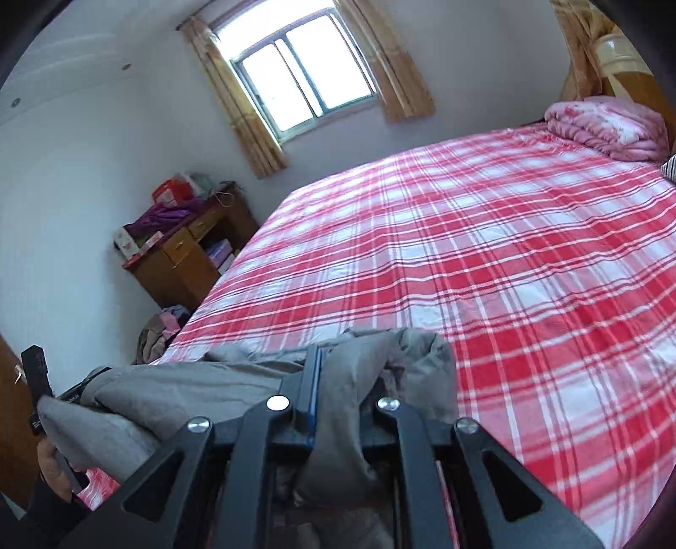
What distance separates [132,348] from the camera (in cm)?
156.8

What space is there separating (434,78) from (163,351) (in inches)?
115.19

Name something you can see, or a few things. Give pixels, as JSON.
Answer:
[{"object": "jacket", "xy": [190, 388]}, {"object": "pink folded quilt", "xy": [608, 126]}]

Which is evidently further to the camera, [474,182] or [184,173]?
[184,173]

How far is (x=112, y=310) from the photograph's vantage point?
146.4 centimetres

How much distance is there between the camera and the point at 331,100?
5.983 feet

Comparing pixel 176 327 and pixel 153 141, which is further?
pixel 153 141

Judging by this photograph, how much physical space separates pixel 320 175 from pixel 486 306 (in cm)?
218.0

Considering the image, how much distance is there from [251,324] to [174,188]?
2152 mm

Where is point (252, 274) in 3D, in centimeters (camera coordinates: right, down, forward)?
(-22.3, -3.9, 71.7)

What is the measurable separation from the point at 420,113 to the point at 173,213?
2043mm

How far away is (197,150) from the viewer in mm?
2147

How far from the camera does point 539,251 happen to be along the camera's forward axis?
0.320 m

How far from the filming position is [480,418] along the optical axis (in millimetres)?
204

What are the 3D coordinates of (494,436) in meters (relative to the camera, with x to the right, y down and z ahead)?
(0.158, 0.142, 0.182)

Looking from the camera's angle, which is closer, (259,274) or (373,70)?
(259,274)

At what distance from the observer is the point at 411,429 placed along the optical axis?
0.068 meters

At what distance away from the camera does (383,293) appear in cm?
42.1
